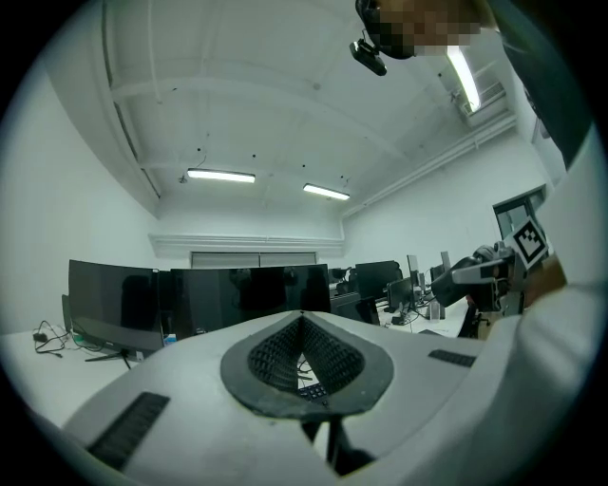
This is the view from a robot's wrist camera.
Need to know if the point at column 406, row 142 is further from the camera than the point at column 367, row 302.
Answer:
yep
how far the point at column 356, row 149 from the point at column 232, row 265
(in m) Tell me briefly.
Answer:
Looks like 4.25 m.
Is the point at column 215, row 165 in front of the point at column 232, row 265, as seen from the camera?
Answer:
yep
